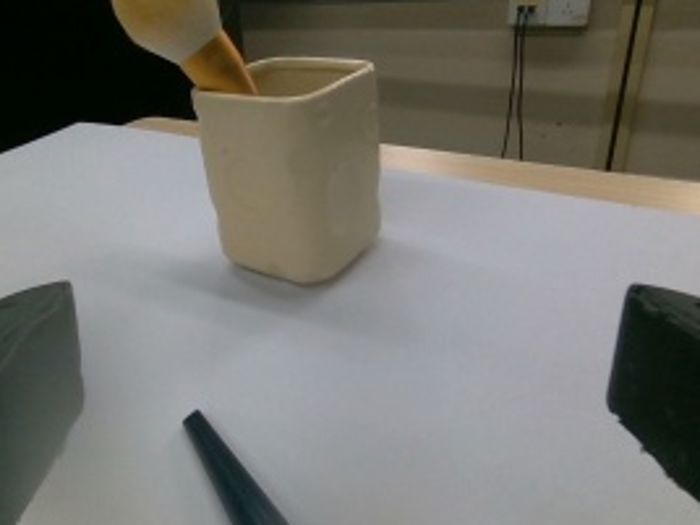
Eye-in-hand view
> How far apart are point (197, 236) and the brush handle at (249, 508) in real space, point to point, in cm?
23.2 cm.
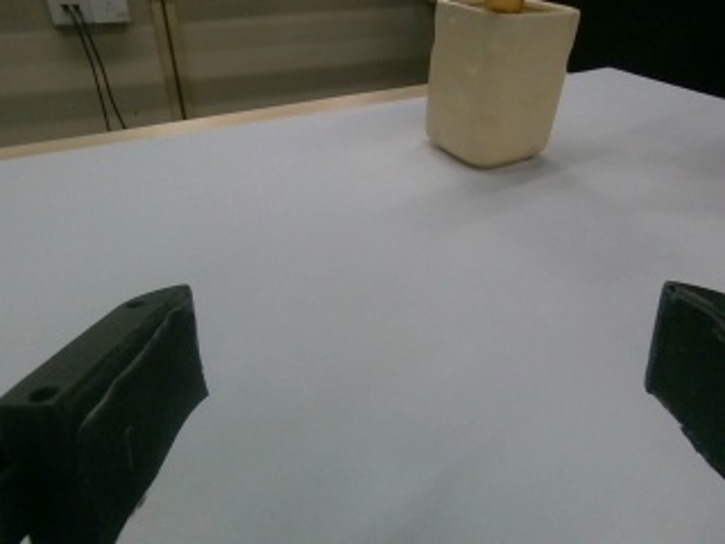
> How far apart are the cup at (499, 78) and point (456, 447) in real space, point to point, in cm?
25.4 cm.
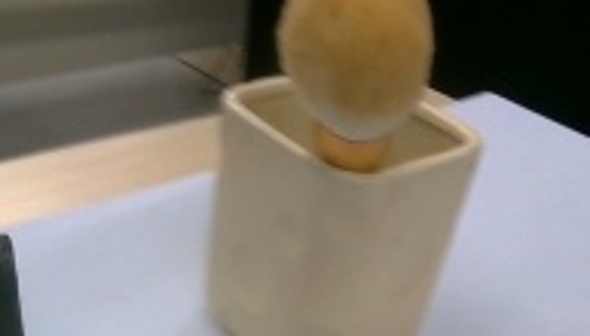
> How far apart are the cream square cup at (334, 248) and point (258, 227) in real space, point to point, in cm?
3.5 cm.
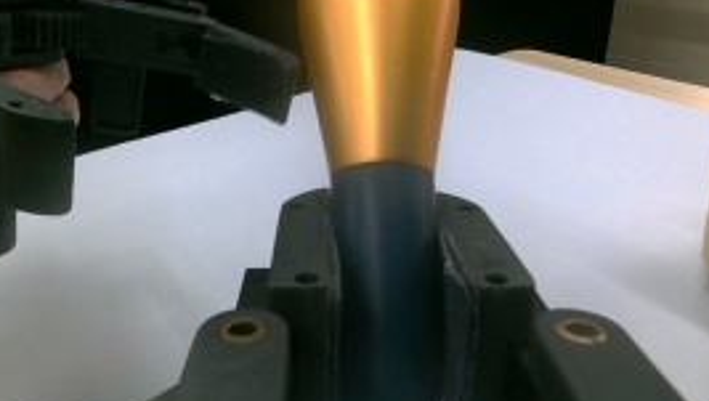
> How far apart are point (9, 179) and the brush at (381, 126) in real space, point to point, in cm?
8.0 cm.
